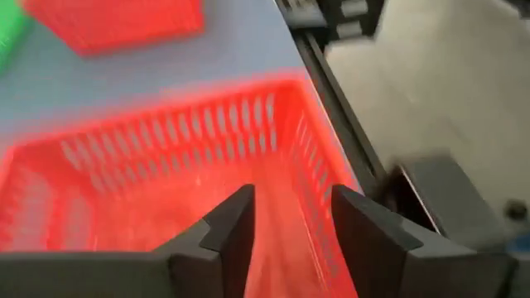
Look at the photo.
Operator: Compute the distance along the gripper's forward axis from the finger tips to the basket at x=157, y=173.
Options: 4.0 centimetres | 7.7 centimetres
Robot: 7.7 centimetres
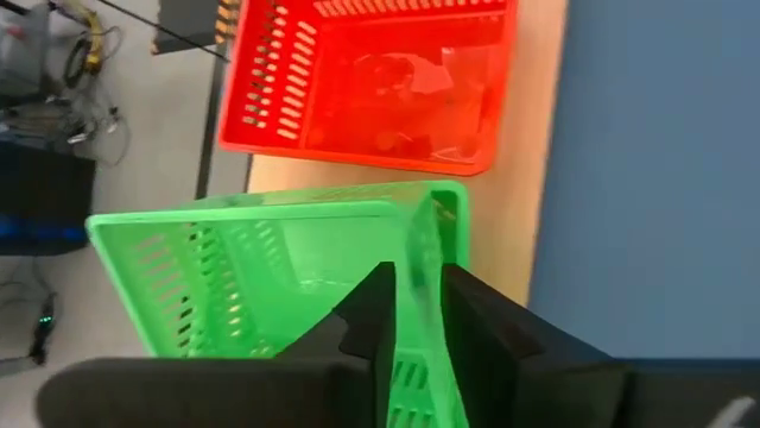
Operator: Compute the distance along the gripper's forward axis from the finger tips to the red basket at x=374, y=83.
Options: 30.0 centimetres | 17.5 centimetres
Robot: 17.5 centimetres
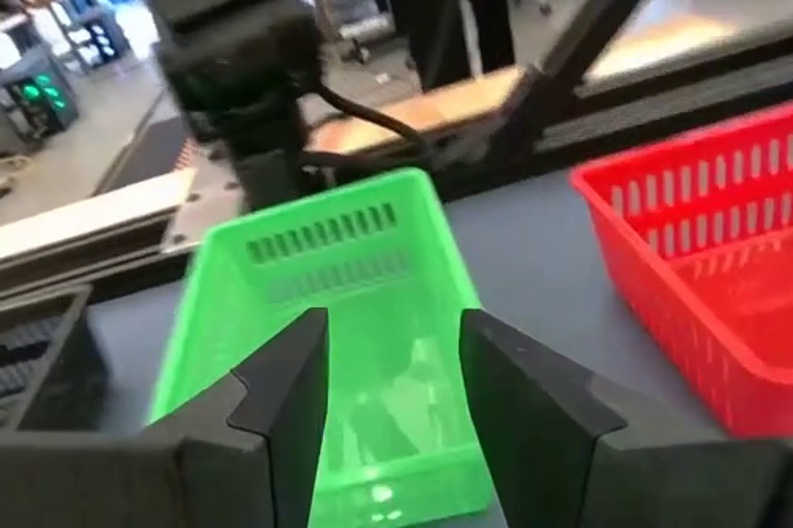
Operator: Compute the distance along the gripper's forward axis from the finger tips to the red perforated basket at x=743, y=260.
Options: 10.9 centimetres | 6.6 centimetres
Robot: 10.9 centimetres
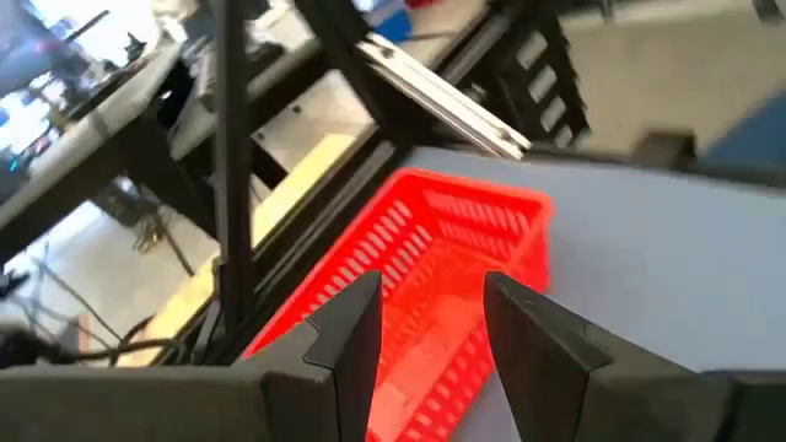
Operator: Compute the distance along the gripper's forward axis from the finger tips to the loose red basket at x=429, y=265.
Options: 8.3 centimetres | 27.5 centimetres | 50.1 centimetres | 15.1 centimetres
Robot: 15.1 centimetres
